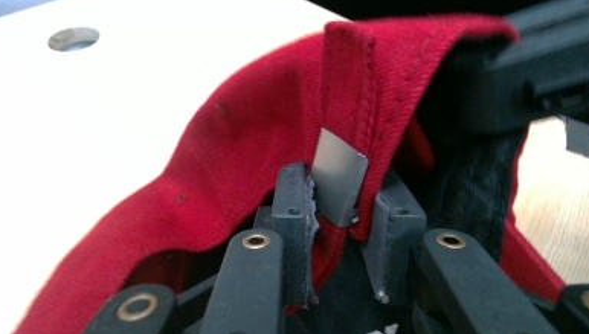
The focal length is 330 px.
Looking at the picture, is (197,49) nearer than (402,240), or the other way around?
(402,240)

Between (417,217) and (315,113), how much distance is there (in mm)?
45

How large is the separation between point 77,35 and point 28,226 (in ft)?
0.753

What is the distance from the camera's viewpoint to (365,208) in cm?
8.8

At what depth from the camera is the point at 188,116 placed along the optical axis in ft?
0.943

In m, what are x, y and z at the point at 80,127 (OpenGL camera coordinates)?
(-0.174, 0.032, -0.271)

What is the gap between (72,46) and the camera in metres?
0.338

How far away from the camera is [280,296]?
0.183 ft

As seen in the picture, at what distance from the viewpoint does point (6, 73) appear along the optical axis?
1.000 ft

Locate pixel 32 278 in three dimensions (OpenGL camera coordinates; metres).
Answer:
(-0.153, -0.065, -0.194)

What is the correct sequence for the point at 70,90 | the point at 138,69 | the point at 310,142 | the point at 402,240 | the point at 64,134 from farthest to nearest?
1. the point at 138,69
2. the point at 70,90
3. the point at 64,134
4. the point at 310,142
5. the point at 402,240

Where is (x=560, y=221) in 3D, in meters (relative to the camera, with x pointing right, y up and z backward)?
(0.200, -0.041, -0.242)

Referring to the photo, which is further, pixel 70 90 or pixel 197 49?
pixel 197 49

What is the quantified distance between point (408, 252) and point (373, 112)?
0.115ft

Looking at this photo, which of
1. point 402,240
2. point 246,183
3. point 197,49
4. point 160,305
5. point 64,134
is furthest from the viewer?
point 197,49

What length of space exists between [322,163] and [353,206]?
0.051ft

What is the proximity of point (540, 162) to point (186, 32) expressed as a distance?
1.221 feet

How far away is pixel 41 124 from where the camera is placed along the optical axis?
0.884ft

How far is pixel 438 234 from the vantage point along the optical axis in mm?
70

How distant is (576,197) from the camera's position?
258 mm

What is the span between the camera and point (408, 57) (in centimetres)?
7.8

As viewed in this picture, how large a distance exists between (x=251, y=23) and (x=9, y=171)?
27.5 centimetres
